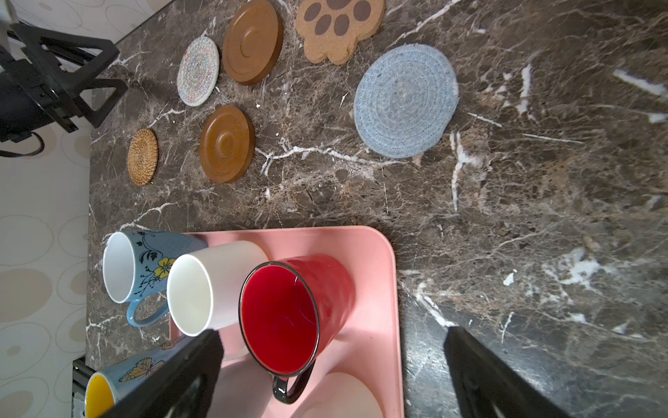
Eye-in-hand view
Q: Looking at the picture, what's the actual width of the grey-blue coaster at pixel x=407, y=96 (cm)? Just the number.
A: 10.3
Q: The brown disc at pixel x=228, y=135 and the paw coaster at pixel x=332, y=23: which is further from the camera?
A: brown disc
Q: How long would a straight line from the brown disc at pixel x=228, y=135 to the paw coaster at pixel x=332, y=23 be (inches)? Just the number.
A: 8.0
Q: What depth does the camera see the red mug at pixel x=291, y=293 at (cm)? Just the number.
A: 26.7
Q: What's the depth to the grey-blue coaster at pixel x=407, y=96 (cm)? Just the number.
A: 23.8
